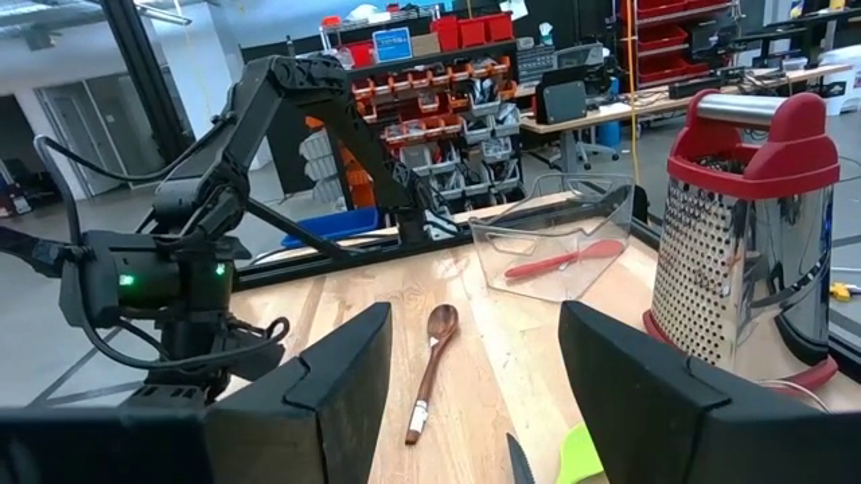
What left-right and up-down translation of the end effector aligns it with the knife seen at column 515, row 448, leaving depth alone, in m? Answer: 0.062 m to the right, then 0.243 m down
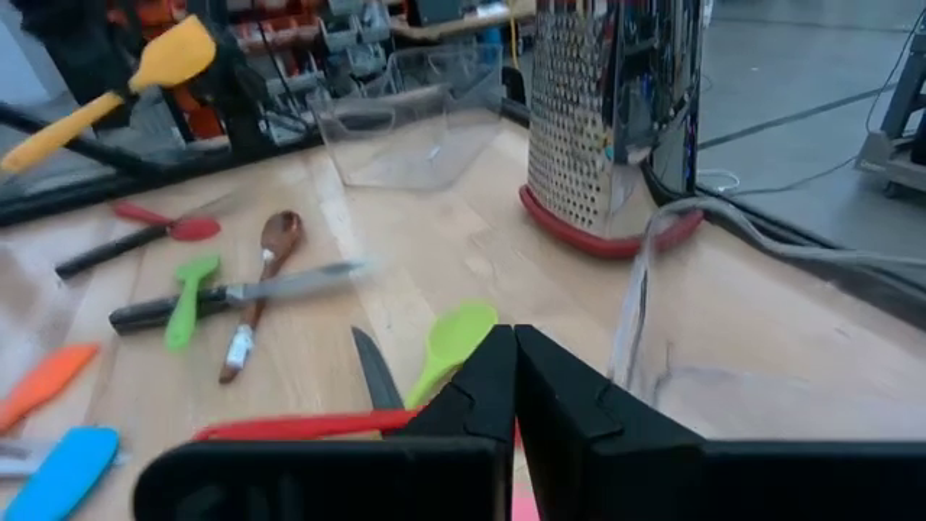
What left-right and up-down translation of the end effector aligns it with the orange spatula seen at column 47, row 381, leaving depth alone, in m? Answer: 0.320 m to the left, then 0.146 m down
